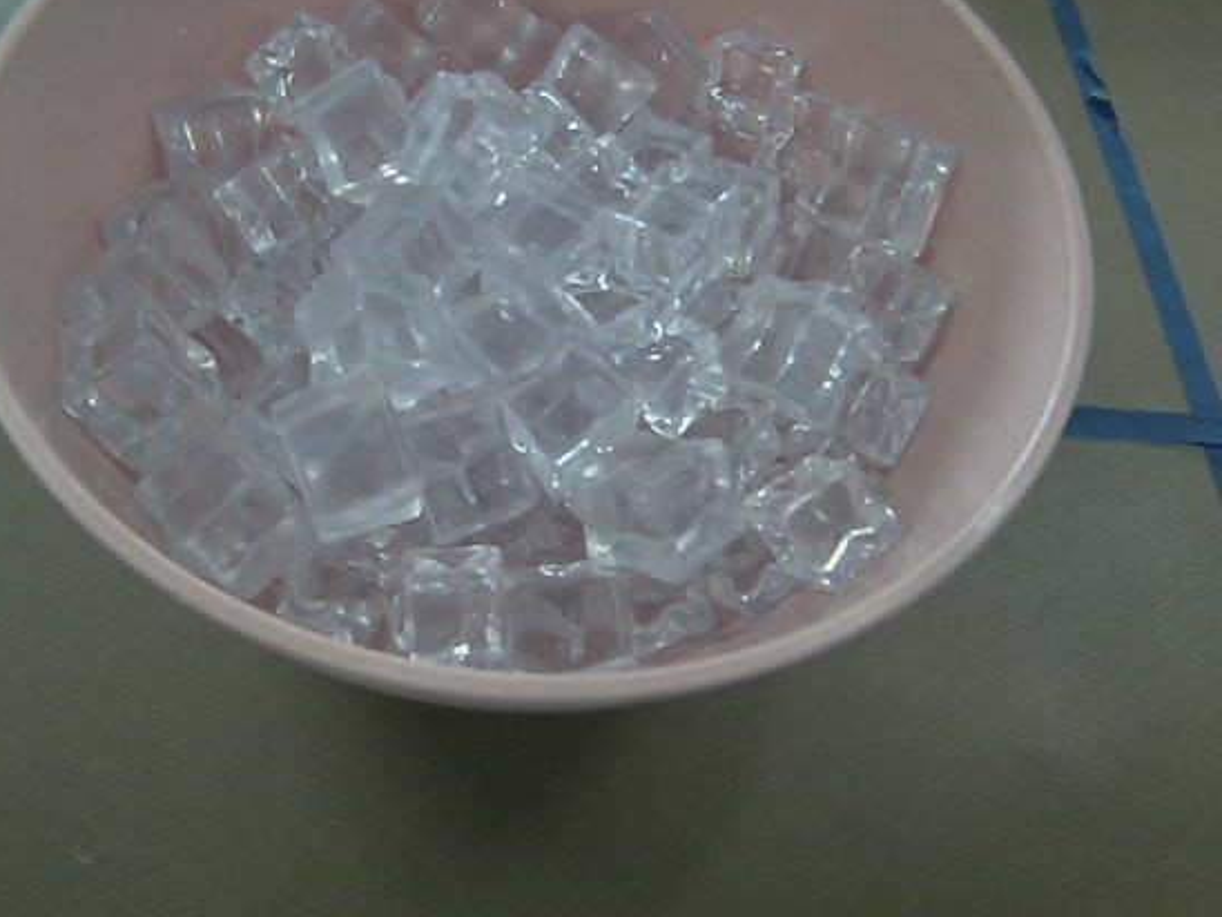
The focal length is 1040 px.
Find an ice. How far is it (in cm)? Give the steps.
Position in the image: (308, 52)
Edges: (261, 87), (337, 30)
Size in the image = sqrt((337 - 261)**2 + (87 - 30)**2) = 95 px
True size ~ 2.3 cm
Distance from the camera = focal length * true size / size in the image = 1040 * 2.3 / 95 = 25.2 cm
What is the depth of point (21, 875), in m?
0.210
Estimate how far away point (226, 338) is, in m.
0.216
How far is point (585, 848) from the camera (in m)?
0.219
